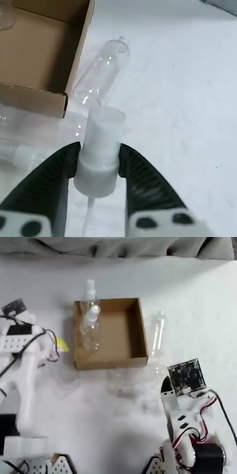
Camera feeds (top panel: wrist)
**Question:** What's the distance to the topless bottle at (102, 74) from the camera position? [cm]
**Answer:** About 29.2 cm.

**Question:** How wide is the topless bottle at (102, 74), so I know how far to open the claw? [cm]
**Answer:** About 3.9 cm.

